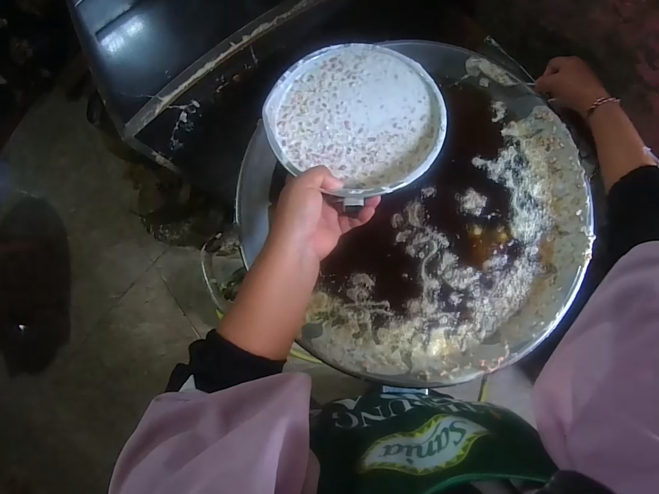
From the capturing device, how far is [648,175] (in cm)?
26.7

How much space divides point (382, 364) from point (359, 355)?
32 millimetres

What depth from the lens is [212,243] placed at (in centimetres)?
46.0

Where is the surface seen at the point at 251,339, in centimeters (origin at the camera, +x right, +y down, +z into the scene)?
(-7.2, 8.1, 33.0)

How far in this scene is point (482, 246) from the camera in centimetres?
49.2

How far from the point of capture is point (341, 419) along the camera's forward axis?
31.6cm

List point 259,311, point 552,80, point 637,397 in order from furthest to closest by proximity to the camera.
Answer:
point 552,80 → point 259,311 → point 637,397

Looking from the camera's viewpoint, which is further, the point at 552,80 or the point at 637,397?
the point at 552,80

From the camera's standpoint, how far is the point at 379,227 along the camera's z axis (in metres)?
0.508

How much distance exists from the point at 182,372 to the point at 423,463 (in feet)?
0.754

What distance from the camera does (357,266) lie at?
19.99 inches

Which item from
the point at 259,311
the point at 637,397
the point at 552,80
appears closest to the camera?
the point at 637,397

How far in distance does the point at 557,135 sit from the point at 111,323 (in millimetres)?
1692

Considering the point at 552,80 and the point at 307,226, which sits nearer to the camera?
the point at 307,226

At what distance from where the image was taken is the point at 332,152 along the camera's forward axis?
409 millimetres

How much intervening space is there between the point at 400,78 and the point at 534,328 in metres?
0.362

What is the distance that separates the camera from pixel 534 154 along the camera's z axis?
495mm

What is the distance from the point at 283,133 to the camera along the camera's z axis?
0.415 meters

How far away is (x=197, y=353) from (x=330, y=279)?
22.7 cm

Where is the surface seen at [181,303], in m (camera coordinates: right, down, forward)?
(-0.568, 0.199, 1.343)

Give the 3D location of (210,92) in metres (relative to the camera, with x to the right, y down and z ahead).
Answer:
(-0.166, -0.208, 0.459)

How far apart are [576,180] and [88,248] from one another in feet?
6.078
